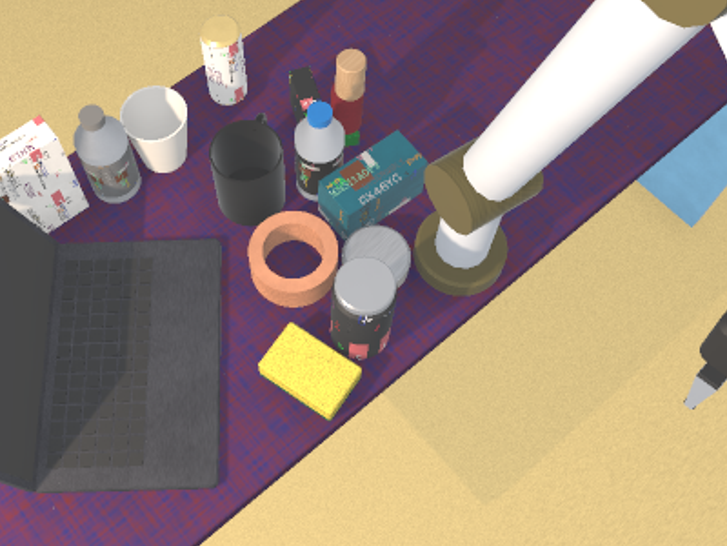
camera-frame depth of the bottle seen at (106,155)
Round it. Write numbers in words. one hundred nine centimetres
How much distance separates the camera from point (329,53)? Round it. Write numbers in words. one hundred thirty-one centimetres
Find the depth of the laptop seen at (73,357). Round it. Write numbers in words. one hundred nine centimetres
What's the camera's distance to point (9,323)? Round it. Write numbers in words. one hundred two centimetres
